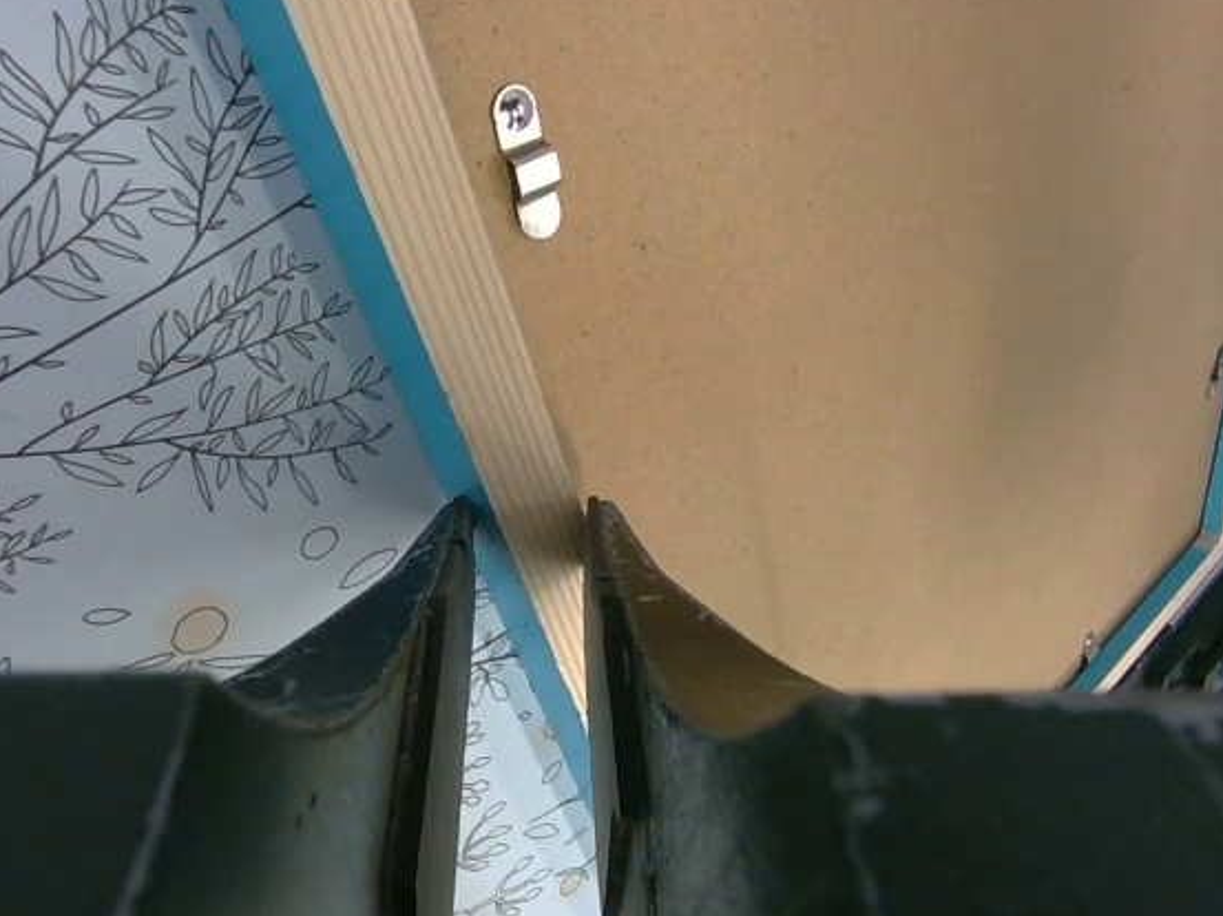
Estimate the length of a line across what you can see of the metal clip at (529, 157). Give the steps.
True span ~ 2.3 cm
Edges: (510, 85), (551, 236)
Span in the image = sqrt((551 - 510)**2 + (236 - 85)**2) = 156 px
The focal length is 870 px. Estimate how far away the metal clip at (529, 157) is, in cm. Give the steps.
Depth = focal length * true span / span in the image = 870 * 2.3 / 156 = 12.8 cm
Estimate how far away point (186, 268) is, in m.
0.116
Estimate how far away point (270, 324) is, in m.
0.126
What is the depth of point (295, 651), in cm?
8.5
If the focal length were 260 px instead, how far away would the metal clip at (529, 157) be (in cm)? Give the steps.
Depth = focal length * true span / span in the image = 260 * 2.3 / 156 = 3.8 cm
